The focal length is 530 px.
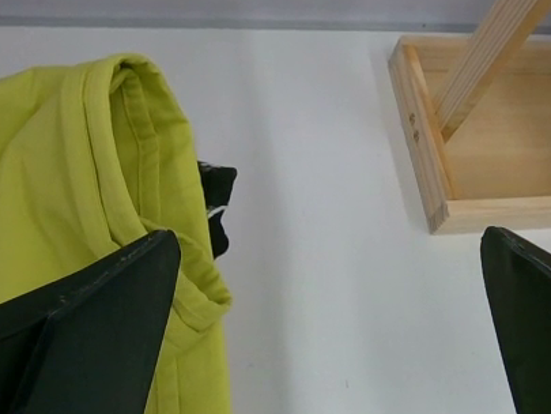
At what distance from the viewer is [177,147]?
0.334m

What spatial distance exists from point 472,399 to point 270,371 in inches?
7.33

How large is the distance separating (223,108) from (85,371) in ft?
1.681

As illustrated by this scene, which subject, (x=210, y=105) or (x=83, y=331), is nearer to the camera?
(x=83, y=331)

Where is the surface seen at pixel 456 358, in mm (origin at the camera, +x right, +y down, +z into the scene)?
(170, 142, 493)

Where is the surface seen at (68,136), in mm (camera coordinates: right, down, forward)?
(-104, -36, 275)

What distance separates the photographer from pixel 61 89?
283 millimetres

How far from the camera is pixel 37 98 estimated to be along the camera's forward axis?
1.012ft

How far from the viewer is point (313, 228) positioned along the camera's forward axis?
1.770ft

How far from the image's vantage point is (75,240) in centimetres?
28.2

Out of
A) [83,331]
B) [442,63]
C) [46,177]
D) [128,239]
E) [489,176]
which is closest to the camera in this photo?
[83,331]

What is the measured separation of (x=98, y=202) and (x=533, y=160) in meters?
0.520

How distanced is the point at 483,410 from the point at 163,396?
11.96 inches

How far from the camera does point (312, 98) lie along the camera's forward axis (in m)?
0.613

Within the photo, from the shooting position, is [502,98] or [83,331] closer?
[83,331]

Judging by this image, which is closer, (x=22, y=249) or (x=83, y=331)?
(x=83, y=331)

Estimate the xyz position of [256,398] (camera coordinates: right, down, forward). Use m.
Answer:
(-0.015, 0.161, 0.461)

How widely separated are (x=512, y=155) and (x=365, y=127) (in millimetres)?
180

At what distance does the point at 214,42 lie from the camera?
2.083ft

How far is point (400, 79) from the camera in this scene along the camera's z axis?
611 mm

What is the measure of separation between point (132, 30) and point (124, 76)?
365 mm

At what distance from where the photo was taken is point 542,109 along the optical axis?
645mm

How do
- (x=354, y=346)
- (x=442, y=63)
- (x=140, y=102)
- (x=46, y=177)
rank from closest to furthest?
(x=46, y=177) → (x=140, y=102) → (x=354, y=346) → (x=442, y=63)
